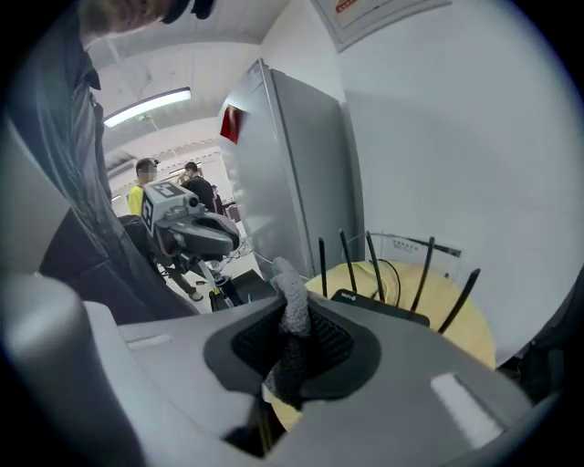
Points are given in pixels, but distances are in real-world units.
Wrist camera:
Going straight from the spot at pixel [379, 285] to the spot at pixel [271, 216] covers 453 mm.
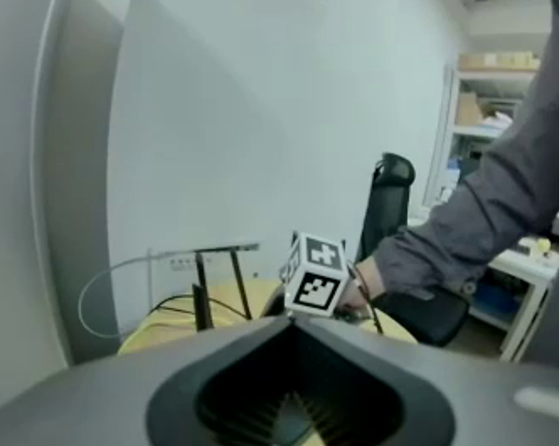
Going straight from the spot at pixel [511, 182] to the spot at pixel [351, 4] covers 703 mm.
